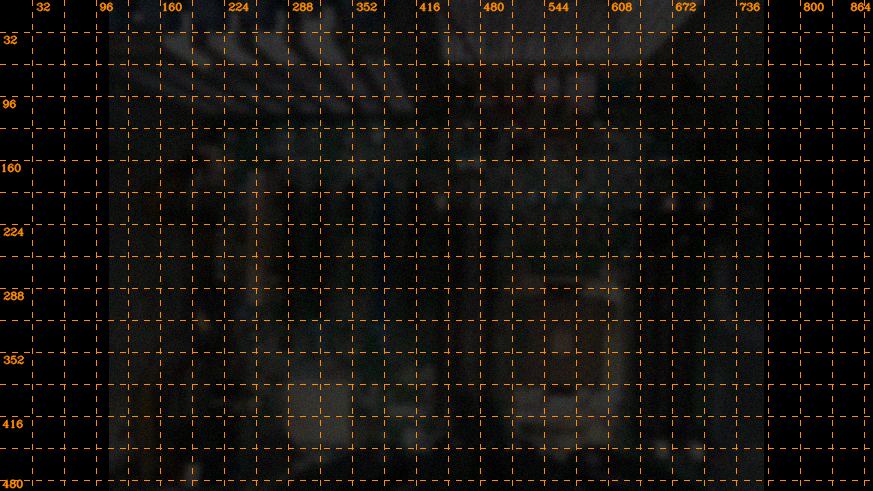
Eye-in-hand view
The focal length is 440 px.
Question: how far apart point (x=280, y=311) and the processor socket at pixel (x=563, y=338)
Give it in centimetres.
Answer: approximately 18.8 cm

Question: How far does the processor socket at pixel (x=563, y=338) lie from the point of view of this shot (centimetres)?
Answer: approximately 28.0 cm

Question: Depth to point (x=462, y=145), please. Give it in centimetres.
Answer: approximately 28.5 cm

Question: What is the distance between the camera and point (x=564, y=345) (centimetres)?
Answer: approximately 28.1 cm

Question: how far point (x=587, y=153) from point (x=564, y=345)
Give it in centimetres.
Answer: approximately 12.3 cm

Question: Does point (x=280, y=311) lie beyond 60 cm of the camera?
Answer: nope

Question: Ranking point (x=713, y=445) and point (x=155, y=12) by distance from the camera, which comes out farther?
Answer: point (x=713, y=445)

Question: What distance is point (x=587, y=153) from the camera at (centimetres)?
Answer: approximately 27.8 cm

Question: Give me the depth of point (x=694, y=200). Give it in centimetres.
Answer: approximately 27.1 cm

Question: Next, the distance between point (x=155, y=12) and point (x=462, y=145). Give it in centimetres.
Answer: approximately 17.3 cm

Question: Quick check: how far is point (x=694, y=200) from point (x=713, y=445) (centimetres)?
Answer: approximately 15.0 cm

